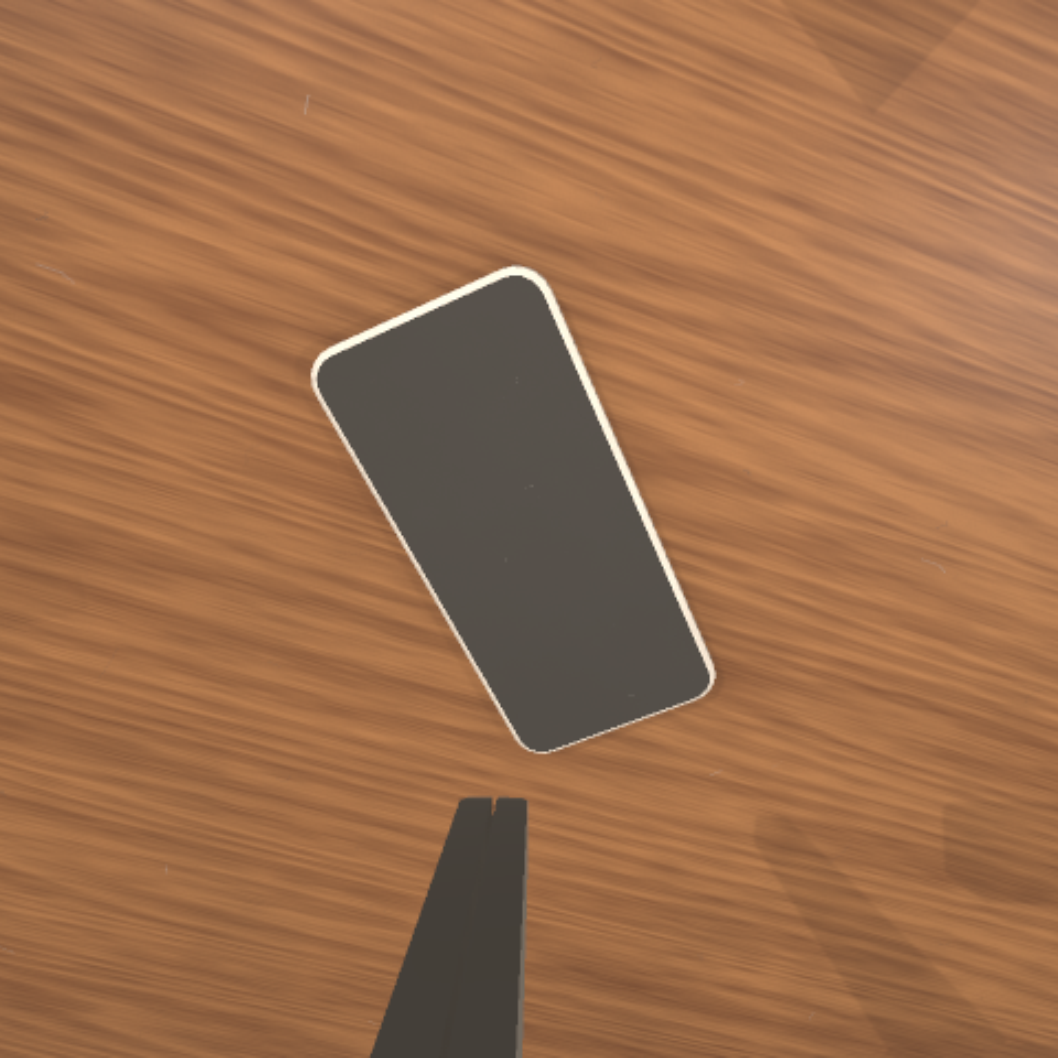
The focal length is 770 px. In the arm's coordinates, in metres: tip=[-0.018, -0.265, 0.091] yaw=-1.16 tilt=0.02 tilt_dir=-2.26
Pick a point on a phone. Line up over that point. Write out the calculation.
Phone: pixel (519, 508)
Where the gripper would land: (535, 545)
Error right in the image ≈ -0.005 m
Error up in the image ≈ 0.013 m
Image right, in the arm's axes = (cos(yaw), sin(yaw)) = (cos(-1.16), sin(-1.16)) = (0.399, -0.917)
Image up, in the arm's axes = (-sin(yaw), cos(yaw)) = (0.917, 0.399)
Move = error right × image right + error up × image up = -0.005 × (0.399, -0.917) + 0.013 × (0.917, 0.399) = (0.010, 0.010) m
Target = tip + move = (-0.018, -0.265) + (0.010, 0.010) = (-0.008, -0.255) m
Distance to move = √(0.010² + 0.010²) = 0.014 m
Lined up to begin with (within 0.02 m)? 0.014 < 0.02, so yes
